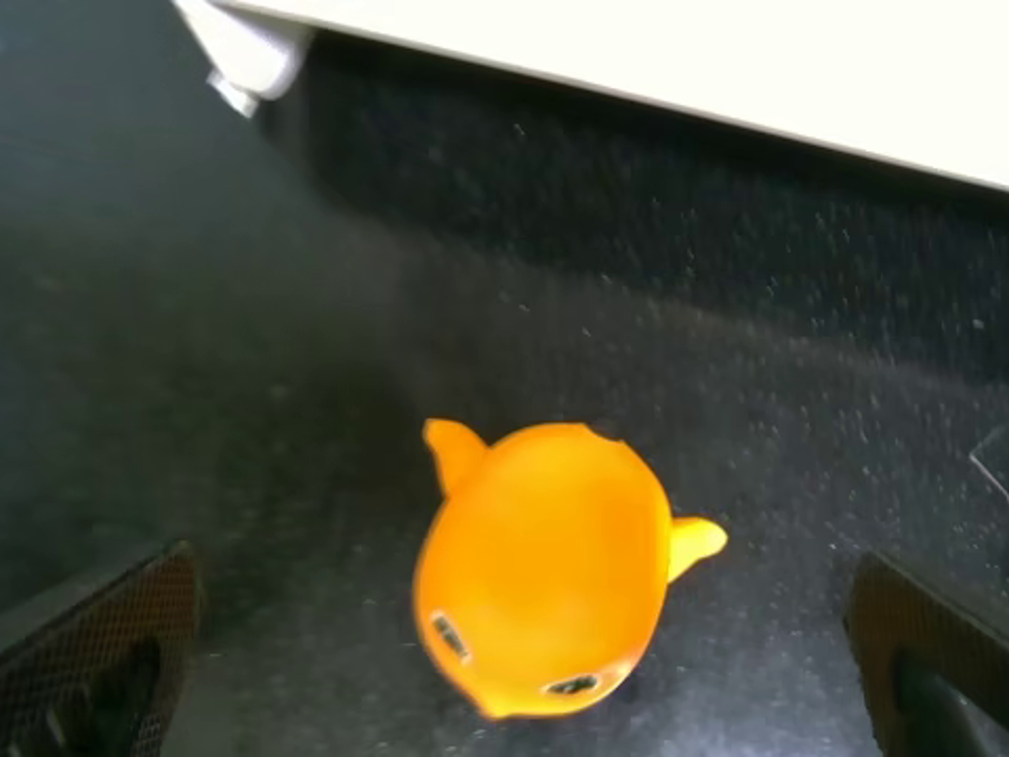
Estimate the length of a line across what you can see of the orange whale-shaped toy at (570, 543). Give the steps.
True span ≈ 6.7 cm
Edges: (565, 714), (575, 424)
Apparent span = √((575 - 565)² + (714 - 424)²) = 290 px
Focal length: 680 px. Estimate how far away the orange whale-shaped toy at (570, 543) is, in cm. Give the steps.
Depth = focal length × true span / apparent span = 680 × 6.7 / 290 = 15.7 cm
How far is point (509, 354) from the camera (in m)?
0.305
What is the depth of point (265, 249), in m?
0.331
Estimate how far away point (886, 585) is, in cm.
8.9
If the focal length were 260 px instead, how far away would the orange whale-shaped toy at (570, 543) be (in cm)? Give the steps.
Depth = focal length × true span / apparent span = 260 × 6.7 / 290 = 6.0 cm
